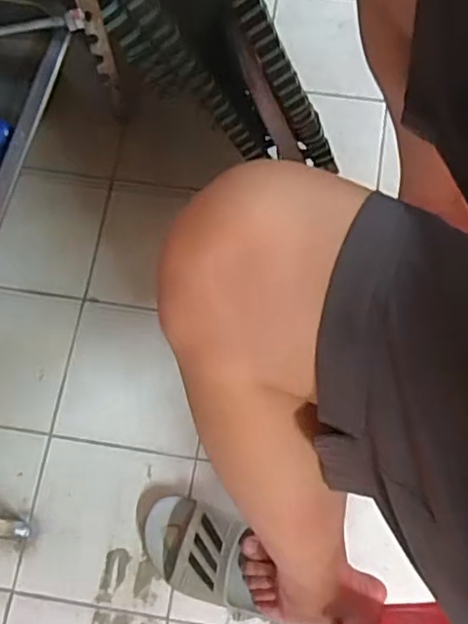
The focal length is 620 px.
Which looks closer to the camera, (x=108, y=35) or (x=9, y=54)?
(x=9, y=54)

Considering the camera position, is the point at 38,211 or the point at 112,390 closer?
the point at 112,390

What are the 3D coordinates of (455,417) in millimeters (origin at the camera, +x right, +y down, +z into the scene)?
(101, 48, 278)

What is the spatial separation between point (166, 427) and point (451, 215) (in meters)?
0.439

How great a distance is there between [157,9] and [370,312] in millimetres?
435

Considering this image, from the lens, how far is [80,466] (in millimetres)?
795

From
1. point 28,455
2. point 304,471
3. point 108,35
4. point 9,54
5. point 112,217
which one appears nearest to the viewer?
point 304,471

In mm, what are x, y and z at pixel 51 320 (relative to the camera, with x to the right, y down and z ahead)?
(-252, 13, 862)

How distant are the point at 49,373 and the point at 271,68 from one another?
475 millimetres

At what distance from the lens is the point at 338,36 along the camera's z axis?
1039 mm

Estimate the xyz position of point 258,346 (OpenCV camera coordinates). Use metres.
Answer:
(0.013, 0.019, 0.324)

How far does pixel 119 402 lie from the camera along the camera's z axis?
32.68 inches

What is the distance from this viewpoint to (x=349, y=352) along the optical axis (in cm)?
28.9

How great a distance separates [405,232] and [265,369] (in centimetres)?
10.1

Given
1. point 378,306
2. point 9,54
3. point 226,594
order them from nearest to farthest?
point 378,306, point 9,54, point 226,594

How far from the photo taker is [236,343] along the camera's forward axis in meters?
0.328

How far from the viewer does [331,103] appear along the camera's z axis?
3.297ft

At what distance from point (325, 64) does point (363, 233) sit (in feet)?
2.645

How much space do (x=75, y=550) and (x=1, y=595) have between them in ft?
0.329

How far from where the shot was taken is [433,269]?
0.298 meters

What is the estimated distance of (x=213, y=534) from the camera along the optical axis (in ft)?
2.318

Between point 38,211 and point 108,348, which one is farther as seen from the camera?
point 38,211

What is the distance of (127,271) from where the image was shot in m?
0.896
